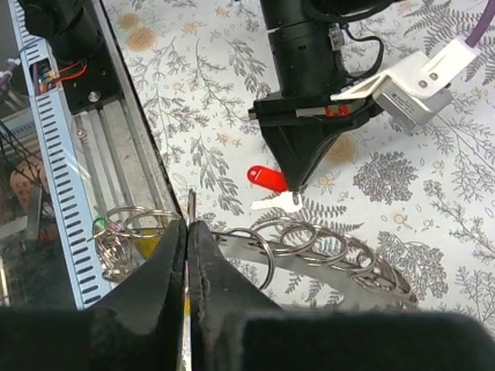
right shift needed to reach the red-tagged key located at (265, 177)?
Answer:
Yes
How far forward until the jaws are level with the red-tagged key located at (265, 177)?
Answer:
8.7 inches or so.
